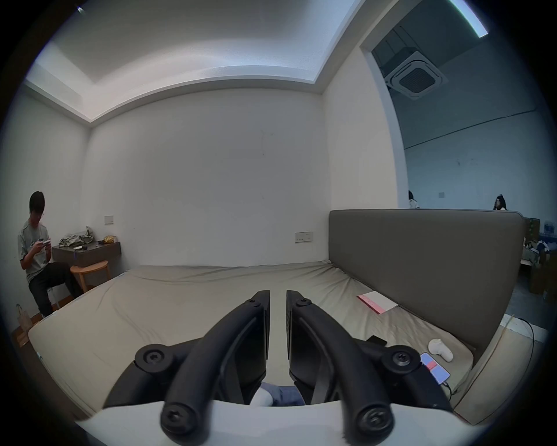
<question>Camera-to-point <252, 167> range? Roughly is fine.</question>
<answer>1.4 meters</answer>
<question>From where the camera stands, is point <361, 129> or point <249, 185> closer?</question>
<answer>point <361, 129></answer>
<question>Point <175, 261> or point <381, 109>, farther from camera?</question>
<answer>point <175, 261></answer>
